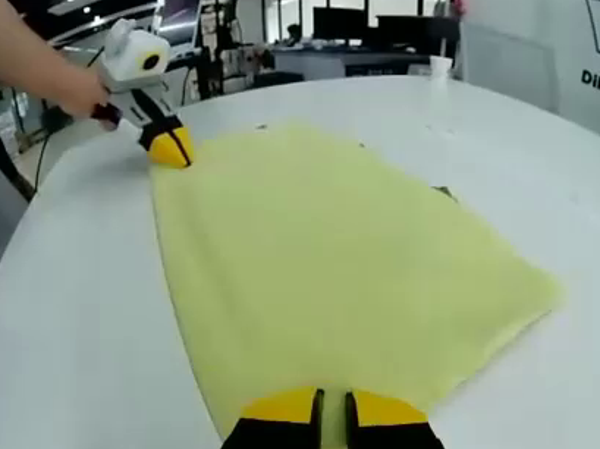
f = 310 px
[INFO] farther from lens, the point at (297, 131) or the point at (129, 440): the point at (297, 131)
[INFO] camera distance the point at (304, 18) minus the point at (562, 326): 461 cm
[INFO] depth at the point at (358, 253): 19 cm
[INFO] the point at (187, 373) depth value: 13 cm
